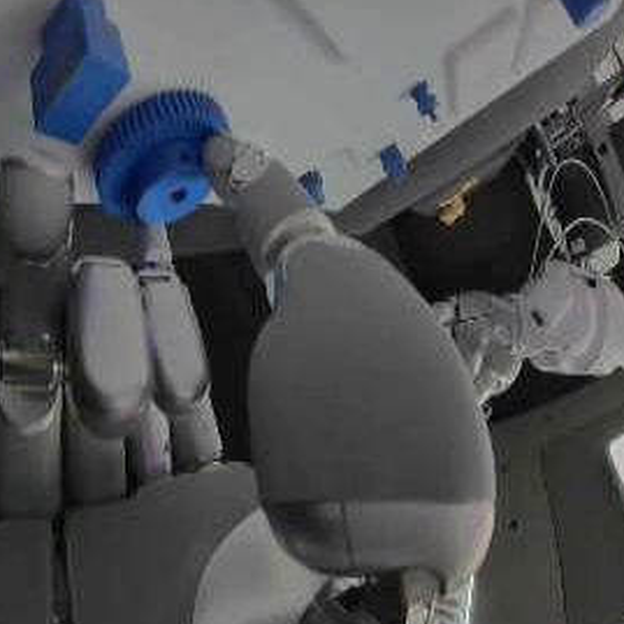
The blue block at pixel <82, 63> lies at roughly 4 cm from the camera.
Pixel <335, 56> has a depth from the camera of 12 cm.
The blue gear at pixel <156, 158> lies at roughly 10 cm from the camera.
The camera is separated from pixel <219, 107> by 11 cm.
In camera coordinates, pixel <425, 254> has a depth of 266 cm.
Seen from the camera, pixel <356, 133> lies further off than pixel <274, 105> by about 7 cm.
